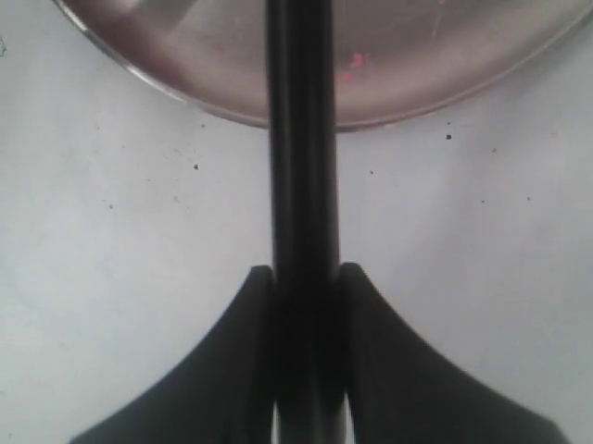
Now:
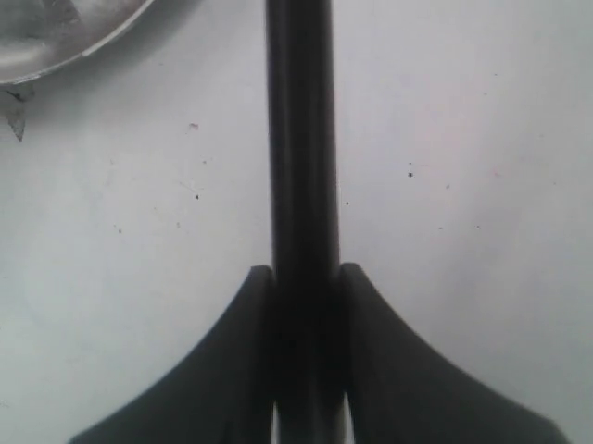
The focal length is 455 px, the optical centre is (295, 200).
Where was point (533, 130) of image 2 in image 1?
out of view
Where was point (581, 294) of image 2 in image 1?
out of view
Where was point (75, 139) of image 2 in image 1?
[55, 100]
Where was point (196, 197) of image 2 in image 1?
[195, 167]
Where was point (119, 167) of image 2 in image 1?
[107, 133]
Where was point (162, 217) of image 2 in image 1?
[157, 190]
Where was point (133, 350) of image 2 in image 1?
[131, 335]
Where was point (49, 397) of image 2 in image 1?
[43, 383]
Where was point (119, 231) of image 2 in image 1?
[110, 206]
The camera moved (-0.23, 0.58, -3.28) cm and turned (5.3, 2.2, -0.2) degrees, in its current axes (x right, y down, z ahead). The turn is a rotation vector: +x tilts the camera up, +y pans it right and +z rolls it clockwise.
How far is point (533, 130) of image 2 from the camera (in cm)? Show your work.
In image 1: out of view, so can't triangulate
Depth ~ 22.8 cm
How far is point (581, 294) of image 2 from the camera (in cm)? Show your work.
In image 1: out of view, so can't triangulate
Depth ~ 22.6 cm
